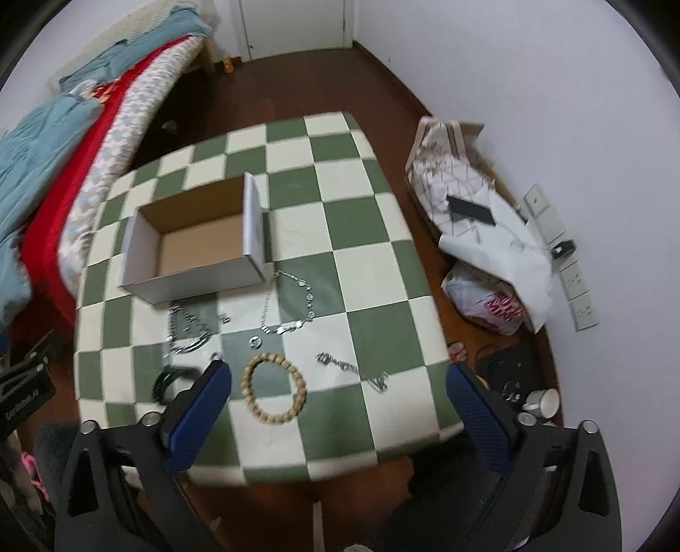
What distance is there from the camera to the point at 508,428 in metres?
0.061

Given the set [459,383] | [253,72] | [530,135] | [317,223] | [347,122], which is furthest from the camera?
[253,72]

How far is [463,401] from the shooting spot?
0.296 feet

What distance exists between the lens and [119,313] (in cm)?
29.4

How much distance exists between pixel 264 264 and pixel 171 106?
6.321ft

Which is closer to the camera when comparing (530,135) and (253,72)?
(530,135)

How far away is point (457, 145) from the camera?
69.1 centimetres

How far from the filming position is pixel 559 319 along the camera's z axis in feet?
1.931

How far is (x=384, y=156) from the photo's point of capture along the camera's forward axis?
1.001 meters

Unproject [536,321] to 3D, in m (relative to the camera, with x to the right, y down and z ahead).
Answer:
(0.527, 0.088, 0.550)

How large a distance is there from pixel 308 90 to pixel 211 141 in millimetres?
1191

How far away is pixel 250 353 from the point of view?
28.3 cm

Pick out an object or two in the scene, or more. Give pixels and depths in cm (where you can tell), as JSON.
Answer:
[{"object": "heavy silver chain", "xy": [187, 331]}, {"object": "cardboard box", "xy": [191, 276], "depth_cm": 25.5}, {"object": "small pendant chain", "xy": [353, 370]}, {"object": "table", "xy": [383, 272], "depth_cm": 31.9}, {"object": "wooden bead bracelet", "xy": [274, 389]}, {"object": "thin necklace", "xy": [293, 306]}]

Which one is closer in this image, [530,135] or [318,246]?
[318,246]

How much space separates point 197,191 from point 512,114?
888 millimetres

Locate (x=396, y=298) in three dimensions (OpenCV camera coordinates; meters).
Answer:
(0.069, 0.012, 0.307)

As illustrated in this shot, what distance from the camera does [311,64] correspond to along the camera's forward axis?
1383 millimetres

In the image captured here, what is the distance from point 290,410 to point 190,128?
5.118 ft
